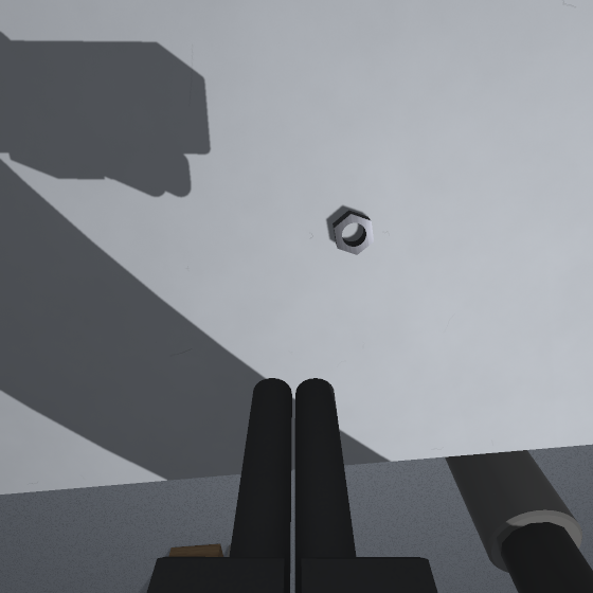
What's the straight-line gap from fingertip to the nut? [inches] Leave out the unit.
7.2
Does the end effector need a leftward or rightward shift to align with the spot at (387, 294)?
right
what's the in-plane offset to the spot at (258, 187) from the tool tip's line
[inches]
1.0 to the left; 1.4 up
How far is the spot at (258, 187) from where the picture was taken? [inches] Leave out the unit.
11.4
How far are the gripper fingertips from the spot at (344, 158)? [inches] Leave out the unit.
7.8
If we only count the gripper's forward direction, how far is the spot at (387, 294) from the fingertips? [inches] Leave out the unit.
7.2
